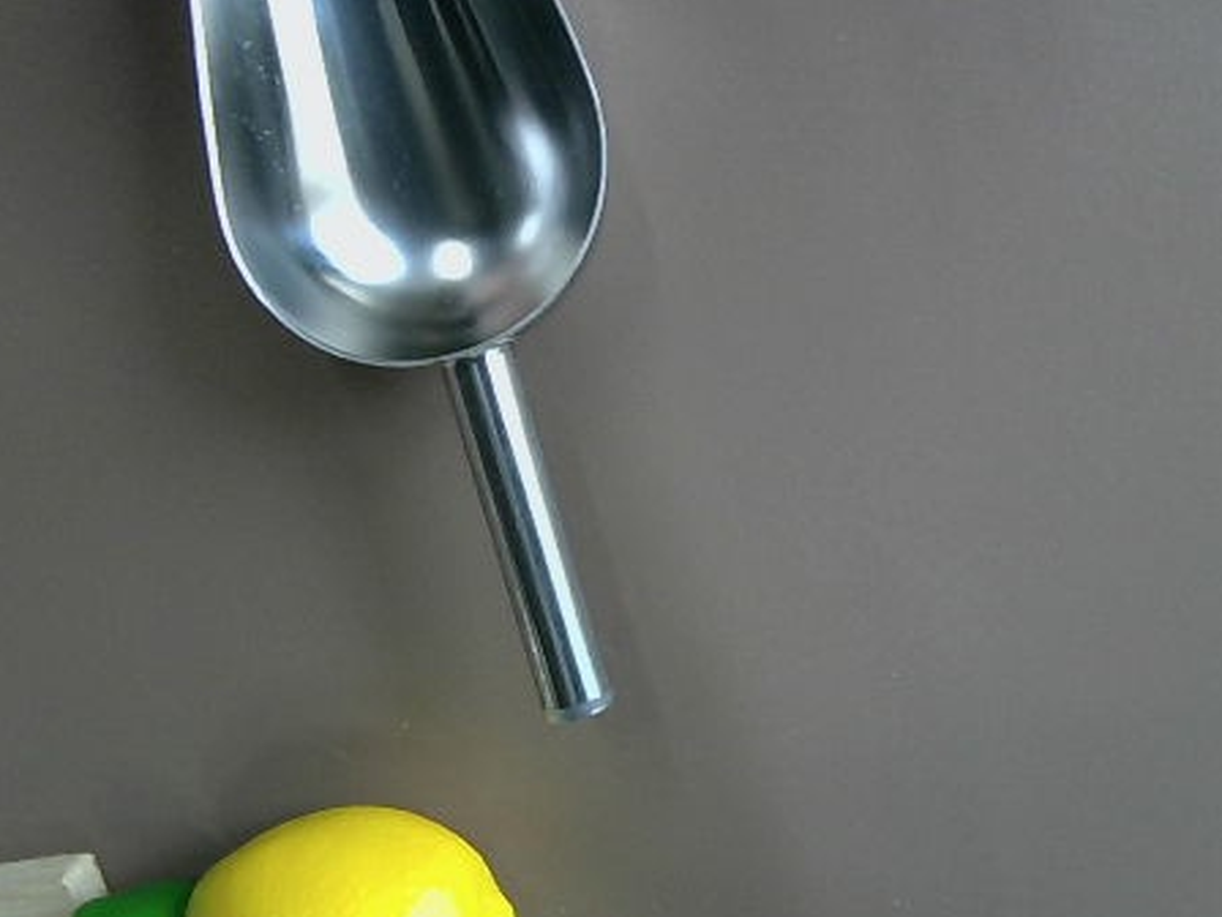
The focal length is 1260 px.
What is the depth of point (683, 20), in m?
0.329
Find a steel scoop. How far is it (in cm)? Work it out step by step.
Location: (399, 94)
Edge pixels: (247, 278), (593, 231)
Apparent size = √((593 - 247)² + (278 - 231)²) = 349 px
Real size ≈ 8.6 cm
Distance from the camera = focal length · real size / apparent size = 1260 · 8.6 / 349 = 31.0 cm
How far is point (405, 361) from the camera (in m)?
0.306
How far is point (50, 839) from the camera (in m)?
0.401
